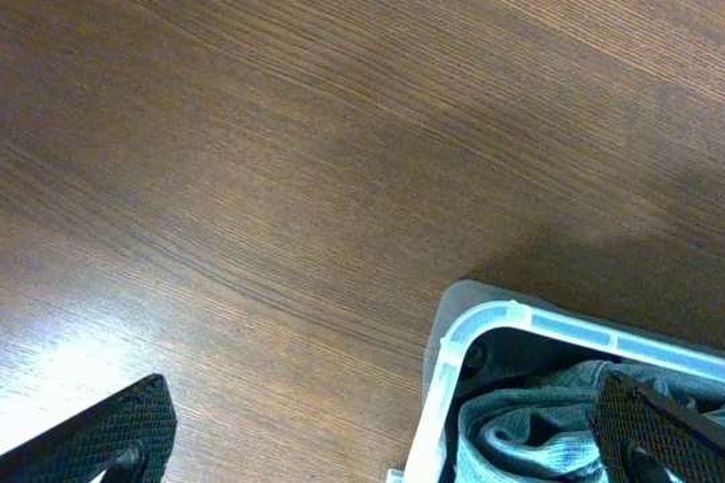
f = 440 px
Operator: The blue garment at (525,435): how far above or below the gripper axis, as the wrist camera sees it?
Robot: 106 mm down.
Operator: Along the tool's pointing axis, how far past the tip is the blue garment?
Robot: Roughly 78 mm.
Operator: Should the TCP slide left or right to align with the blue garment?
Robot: Right.
